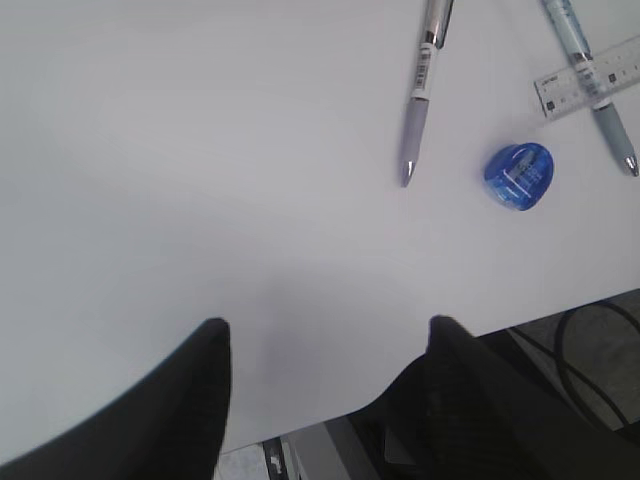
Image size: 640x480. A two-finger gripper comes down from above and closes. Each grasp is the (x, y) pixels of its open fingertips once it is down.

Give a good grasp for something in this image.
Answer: [[514, 226], [516, 128]]

